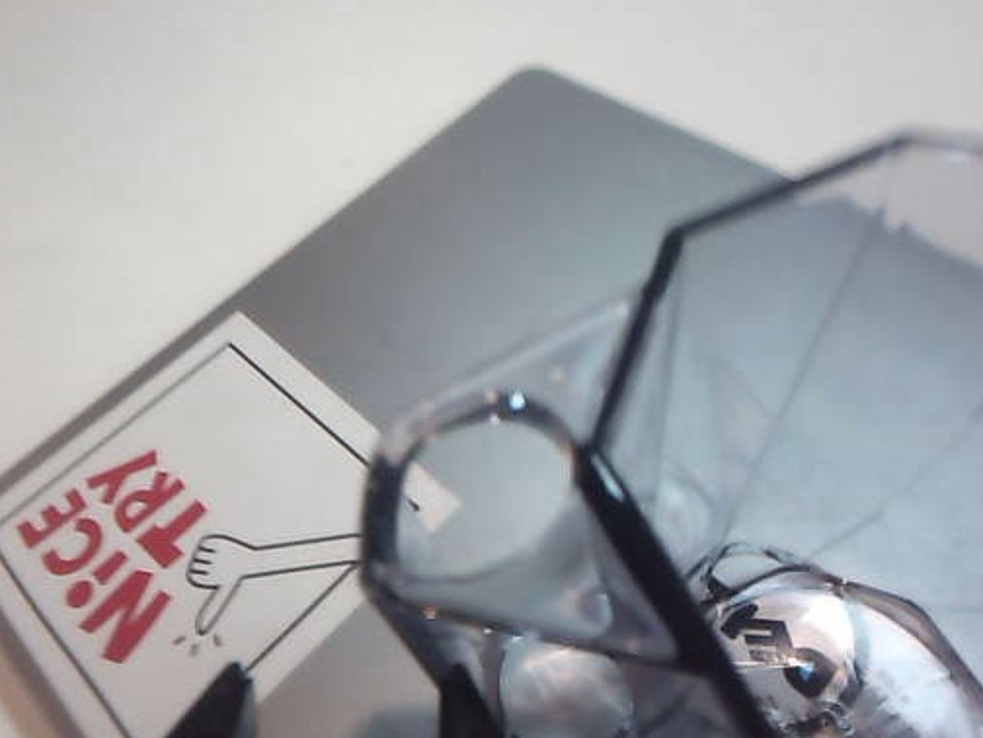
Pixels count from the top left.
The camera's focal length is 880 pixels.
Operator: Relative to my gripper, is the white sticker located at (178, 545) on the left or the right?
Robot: Left.
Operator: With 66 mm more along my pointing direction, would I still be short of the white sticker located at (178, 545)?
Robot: Yes.
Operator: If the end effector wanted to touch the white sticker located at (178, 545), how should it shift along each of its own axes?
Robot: 52 mm left, then 67 mm down, then 92 mm forward.
